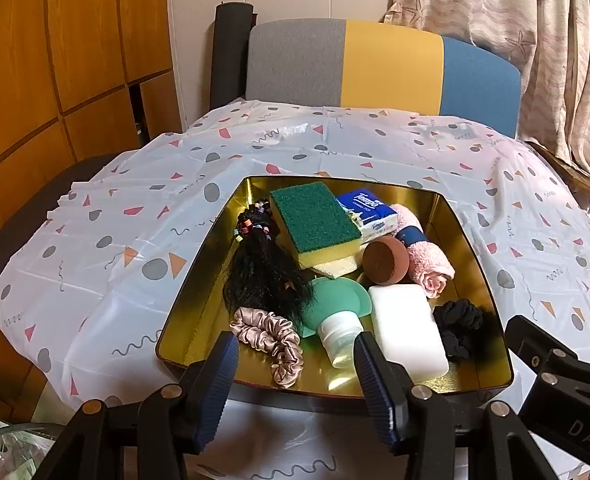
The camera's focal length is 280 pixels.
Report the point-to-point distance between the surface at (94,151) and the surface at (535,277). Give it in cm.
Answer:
129.1cm
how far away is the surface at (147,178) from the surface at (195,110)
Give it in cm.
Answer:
110.5cm
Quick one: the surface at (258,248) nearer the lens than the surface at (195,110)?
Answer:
yep
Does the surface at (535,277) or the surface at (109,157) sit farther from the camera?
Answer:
the surface at (109,157)
